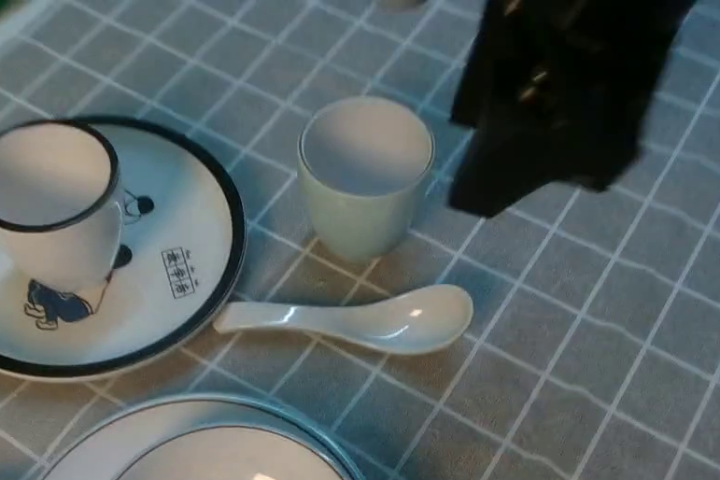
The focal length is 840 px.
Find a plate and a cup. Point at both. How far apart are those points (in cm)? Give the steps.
Plate: at (47, 334), depth ≈ 47.5 cm
Cup: at (367, 146), depth ≈ 47.9 cm
Offset in the image plane ≈ 21.0 cm
Depth offset = 47.9 − 47.5 = 0.4 cm
Straight-line distance = √(offset in the image plane² + depth offset²) = √(21.0² + 0.4²) = 21.0 cm
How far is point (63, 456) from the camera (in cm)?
42.2
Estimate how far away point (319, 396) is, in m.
0.459
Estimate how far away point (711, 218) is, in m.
0.519
